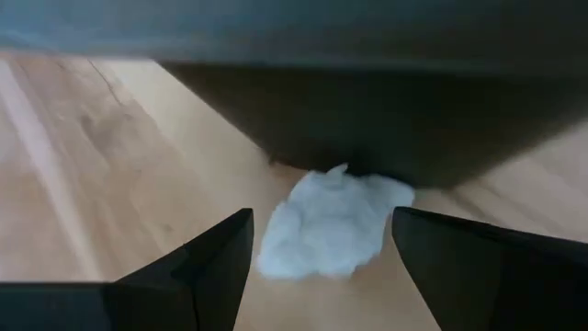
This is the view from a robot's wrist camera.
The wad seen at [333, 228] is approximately 5.0cm in width.
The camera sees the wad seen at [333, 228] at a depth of 13.2cm.
